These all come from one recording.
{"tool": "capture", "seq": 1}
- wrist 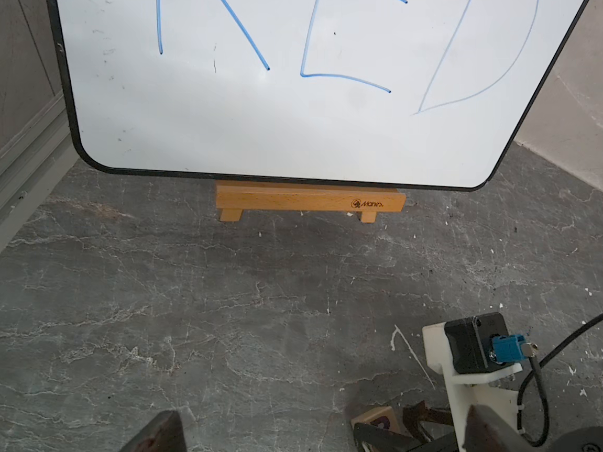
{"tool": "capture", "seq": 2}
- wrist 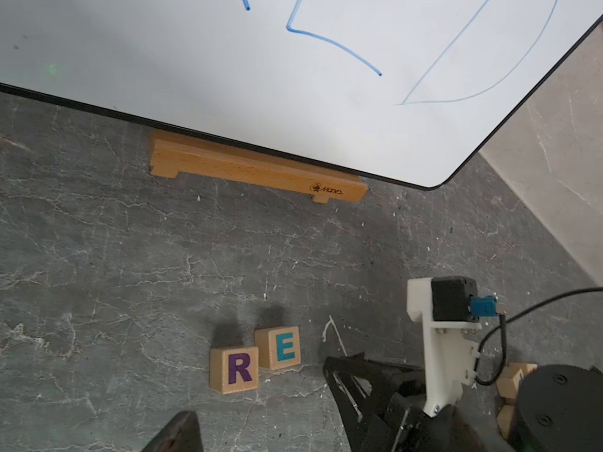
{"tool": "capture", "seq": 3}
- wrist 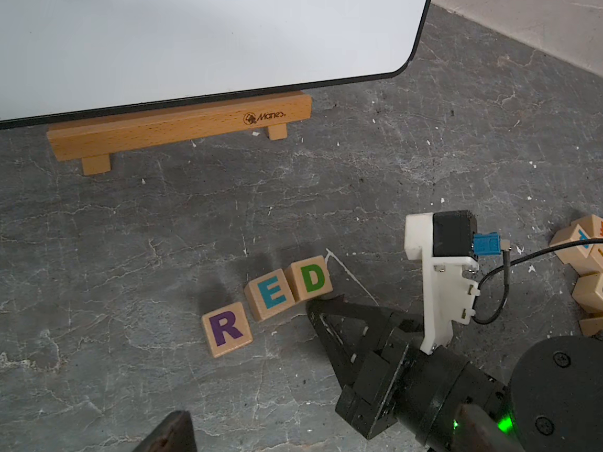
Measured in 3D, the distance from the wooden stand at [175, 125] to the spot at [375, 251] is 20.4 cm.
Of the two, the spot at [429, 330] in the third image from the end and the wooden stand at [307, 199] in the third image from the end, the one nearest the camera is the spot at [429, 330] in the third image from the end.
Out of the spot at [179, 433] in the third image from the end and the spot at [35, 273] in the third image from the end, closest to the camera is the spot at [179, 433] in the third image from the end.
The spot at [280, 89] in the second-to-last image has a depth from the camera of 25.9 cm.
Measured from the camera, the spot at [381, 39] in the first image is 28.1 cm away.
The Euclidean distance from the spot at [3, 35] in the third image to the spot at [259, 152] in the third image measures 18.6 cm.
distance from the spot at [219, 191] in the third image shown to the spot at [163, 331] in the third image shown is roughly 11.8 cm
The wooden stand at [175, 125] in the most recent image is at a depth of 26.4 cm.
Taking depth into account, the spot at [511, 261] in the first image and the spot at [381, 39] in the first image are 33.1 cm apart.
